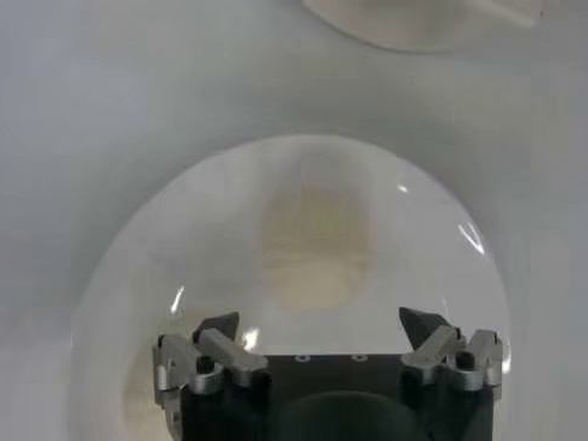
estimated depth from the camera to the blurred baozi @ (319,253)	28.4 centimeters
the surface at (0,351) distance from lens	23.9 centimeters
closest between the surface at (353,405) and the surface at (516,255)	The surface at (353,405)
